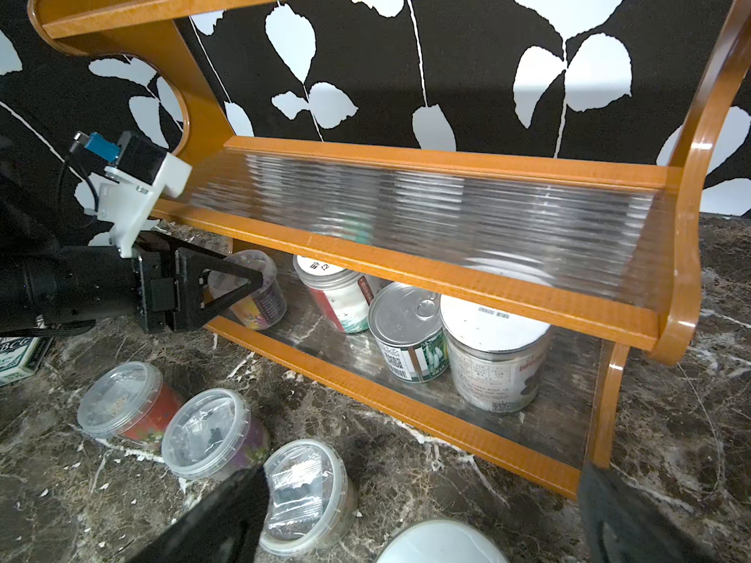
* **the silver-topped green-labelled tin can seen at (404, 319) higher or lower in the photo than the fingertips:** higher
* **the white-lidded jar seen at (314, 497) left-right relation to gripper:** left
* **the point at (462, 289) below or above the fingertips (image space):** above
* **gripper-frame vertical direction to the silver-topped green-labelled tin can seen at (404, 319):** down
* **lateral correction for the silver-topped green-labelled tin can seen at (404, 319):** left
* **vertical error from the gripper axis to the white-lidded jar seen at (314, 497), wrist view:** down by 135 mm
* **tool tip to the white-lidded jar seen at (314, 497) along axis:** 83 mm
